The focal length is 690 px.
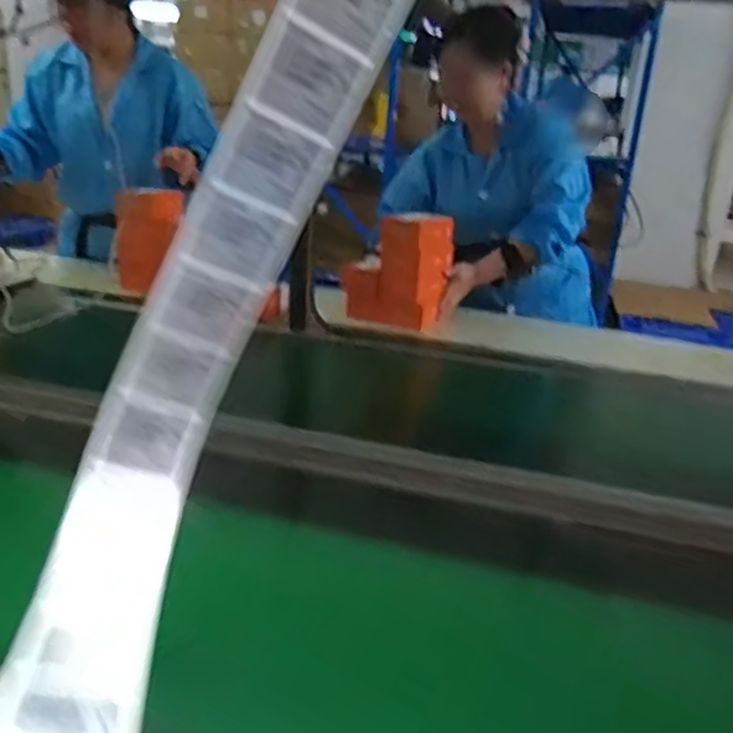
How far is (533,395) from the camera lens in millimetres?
1697

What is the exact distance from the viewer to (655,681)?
815 mm

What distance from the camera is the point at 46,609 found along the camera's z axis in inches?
11.12

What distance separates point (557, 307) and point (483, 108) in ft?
1.681

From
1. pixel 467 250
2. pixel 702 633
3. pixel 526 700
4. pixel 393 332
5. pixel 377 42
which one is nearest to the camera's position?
pixel 377 42

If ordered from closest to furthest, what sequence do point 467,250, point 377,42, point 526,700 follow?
1. point 377,42
2. point 526,700
3. point 467,250

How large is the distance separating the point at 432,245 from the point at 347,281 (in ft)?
0.637

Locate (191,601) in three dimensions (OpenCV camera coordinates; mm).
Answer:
(-251, 336, 987)

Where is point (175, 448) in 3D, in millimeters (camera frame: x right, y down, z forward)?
(-96, 41, 345)

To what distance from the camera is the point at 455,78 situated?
1.555m

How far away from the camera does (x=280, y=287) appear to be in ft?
4.801

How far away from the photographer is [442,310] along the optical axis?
5.021 ft

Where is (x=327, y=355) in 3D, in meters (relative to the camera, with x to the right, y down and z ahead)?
(-0.082, -0.022, 1.453)

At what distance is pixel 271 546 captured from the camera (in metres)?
1.006

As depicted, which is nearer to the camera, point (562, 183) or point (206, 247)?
point (206, 247)

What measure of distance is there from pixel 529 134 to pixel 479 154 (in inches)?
5.05

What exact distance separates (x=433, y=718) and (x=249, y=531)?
1.186 feet

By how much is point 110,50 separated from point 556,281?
119.2 centimetres

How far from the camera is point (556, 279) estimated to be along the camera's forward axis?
5.512 ft

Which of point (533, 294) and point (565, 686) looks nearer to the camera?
point (565, 686)

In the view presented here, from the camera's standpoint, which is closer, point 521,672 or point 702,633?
point 702,633

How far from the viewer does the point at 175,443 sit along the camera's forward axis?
13.55 inches

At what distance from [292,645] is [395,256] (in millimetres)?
770
